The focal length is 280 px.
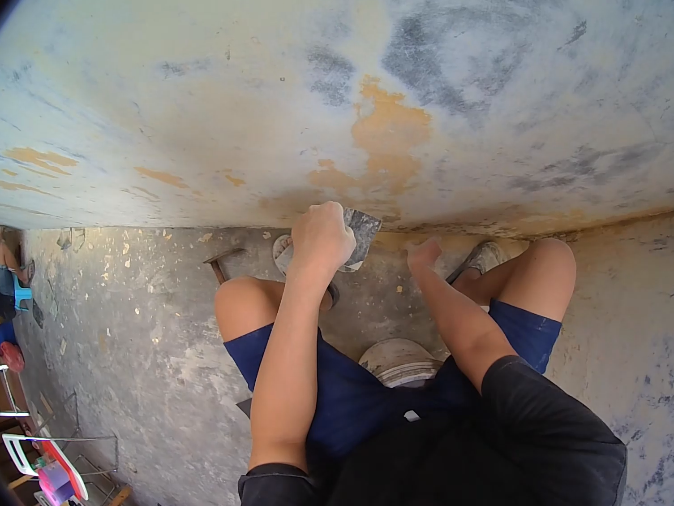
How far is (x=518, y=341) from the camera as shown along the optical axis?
0.353 metres

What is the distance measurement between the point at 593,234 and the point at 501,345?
0.508 m

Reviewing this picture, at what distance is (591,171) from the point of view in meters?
0.221

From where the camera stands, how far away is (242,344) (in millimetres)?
359

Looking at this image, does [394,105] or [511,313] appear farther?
[511,313]

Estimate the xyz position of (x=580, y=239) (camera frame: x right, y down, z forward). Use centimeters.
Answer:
(67.6, -3.8, 54.7)

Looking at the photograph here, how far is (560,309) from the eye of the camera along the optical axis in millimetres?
326

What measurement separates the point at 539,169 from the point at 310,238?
0.300m

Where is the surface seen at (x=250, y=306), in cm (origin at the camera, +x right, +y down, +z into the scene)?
(-11.9, 7.1, 35.8)

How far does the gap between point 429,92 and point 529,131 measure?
4.29 inches

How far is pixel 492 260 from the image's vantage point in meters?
0.796

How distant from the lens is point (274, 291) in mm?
405

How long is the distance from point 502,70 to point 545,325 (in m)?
0.381

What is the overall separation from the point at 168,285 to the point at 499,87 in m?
1.130

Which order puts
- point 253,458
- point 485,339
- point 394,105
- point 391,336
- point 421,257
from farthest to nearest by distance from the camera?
point 391,336, point 421,257, point 485,339, point 253,458, point 394,105

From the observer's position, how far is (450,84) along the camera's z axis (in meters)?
0.157

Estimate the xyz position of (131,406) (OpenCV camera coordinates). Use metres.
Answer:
(-1.042, 0.751, 0.920)

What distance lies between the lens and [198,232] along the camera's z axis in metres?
0.933

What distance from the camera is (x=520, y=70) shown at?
0.120m

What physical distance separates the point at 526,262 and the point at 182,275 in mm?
1051

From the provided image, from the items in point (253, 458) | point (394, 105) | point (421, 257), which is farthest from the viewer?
point (421, 257)

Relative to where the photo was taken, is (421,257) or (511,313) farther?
(421,257)
